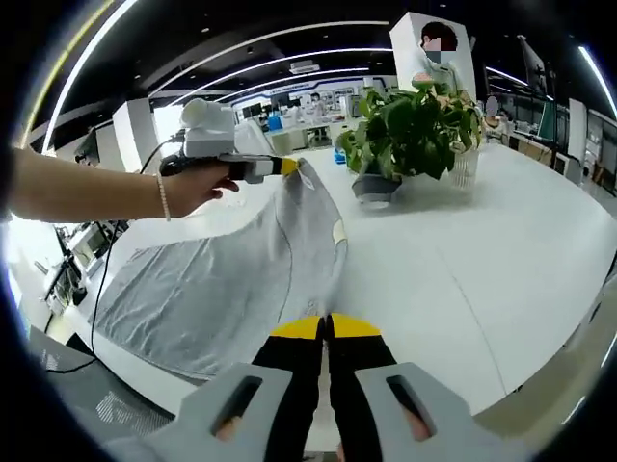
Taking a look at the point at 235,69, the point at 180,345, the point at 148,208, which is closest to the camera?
the point at 148,208

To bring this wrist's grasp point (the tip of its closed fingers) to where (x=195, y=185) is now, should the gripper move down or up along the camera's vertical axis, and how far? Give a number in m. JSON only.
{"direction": "up", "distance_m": 0.103}

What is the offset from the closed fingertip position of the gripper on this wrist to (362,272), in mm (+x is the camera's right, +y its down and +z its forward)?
(57, 19, 182)

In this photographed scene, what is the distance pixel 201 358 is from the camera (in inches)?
7.96

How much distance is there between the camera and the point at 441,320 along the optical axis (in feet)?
0.679

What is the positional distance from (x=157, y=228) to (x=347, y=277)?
29.02 inches

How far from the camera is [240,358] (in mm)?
205

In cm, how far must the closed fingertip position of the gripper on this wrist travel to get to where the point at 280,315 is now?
15.6

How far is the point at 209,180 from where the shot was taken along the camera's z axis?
0.220 meters

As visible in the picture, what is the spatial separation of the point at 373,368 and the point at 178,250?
1.786ft

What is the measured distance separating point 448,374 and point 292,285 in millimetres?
246

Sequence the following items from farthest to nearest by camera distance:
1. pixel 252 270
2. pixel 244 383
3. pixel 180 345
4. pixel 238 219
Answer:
pixel 238 219, pixel 252 270, pixel 180 345, pixel 244 383

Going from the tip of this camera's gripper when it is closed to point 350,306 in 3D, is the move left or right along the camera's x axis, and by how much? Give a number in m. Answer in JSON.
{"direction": "right", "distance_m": 0.032}

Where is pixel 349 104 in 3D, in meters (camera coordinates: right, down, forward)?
(0.520, -2.051, 2.996)

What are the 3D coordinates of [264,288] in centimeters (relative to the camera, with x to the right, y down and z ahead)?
(-8.6, 10.1, 30.8)

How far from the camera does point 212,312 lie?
10.76 inches

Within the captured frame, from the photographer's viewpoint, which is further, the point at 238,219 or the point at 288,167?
the point at 238,219

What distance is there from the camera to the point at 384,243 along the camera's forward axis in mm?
357

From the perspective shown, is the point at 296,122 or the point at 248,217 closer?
the point at 248,217

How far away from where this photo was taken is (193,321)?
257mm

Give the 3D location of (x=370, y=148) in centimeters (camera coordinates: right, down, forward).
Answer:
(13.1, -19.4, 48.0)

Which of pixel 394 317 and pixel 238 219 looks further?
pixel 238 219

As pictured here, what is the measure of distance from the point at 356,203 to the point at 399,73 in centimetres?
376.8

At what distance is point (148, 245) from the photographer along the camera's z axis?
0.505 metres

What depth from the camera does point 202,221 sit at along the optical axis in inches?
22.33

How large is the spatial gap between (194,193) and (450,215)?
48.3cm

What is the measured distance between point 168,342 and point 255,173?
303 mm
